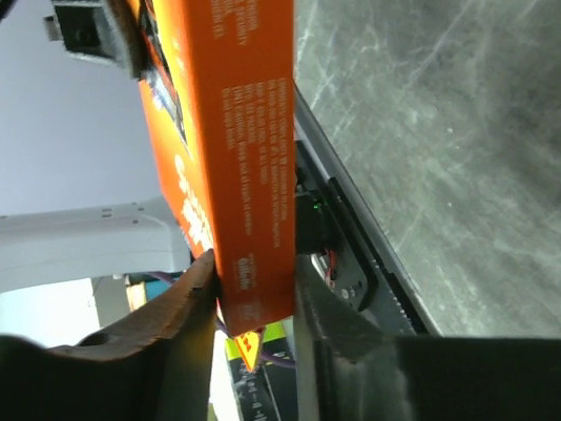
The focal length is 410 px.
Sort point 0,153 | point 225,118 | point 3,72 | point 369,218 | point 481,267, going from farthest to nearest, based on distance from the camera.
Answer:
point 0,153 > point 3,72 > point 369,218 > point 481,267 > point 225,118

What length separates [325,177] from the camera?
0.43 meters

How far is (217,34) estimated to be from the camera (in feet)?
0.27

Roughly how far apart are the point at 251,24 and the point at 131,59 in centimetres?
8.1

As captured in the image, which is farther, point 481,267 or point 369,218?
point 369,218

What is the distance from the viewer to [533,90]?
183 mm

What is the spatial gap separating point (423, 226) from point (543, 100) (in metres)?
0.12

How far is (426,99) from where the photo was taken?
0.25 meters

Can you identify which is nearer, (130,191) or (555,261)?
(555,261)

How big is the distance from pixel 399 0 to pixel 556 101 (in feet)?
0.42

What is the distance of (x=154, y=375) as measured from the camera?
5.9 centimetres

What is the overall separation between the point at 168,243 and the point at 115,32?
237 millimetres

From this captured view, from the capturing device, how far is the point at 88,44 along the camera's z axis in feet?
0.65

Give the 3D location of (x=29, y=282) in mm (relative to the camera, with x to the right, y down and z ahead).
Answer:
(-212, 61, 342)

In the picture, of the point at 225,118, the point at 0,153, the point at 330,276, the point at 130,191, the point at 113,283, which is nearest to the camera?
the point at 225,118

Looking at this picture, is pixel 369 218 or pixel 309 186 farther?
pixel 309 186

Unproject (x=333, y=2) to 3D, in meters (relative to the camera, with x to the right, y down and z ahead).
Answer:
(0.044, -0.173, 0.342)

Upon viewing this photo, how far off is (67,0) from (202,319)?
16.6cm

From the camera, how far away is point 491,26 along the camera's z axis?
197mm

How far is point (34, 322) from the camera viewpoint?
4.515 feet

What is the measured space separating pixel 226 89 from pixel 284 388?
0.67 metres

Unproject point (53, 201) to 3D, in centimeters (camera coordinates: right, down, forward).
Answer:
(-35.6, -1.5, 63.4)

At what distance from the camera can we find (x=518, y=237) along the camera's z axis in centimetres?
20.6
